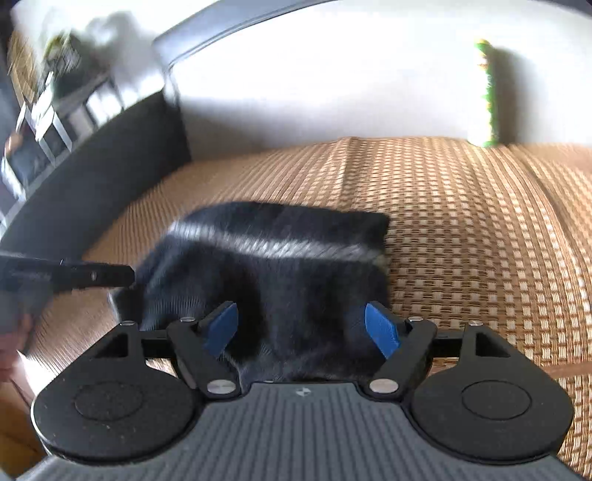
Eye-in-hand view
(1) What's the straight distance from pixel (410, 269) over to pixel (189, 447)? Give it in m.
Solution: The estimated distance from pixel (189, 447) to pixel (410, 269) is 0.257 m.
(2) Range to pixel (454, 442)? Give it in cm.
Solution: Measured from the camera, pixel (454, 442) is 3.5 cm away.
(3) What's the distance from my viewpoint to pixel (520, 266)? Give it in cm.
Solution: Pixel (520, 266) is at a depth of 20.6 cm.
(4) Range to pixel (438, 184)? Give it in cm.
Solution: The estimated depth of pixel (438, 184) from the camera is 34.0 cm.
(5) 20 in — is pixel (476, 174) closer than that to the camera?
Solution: yes
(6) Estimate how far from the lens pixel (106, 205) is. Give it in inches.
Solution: The distance between the lens and pixel (106, 205) is 22.9 in.
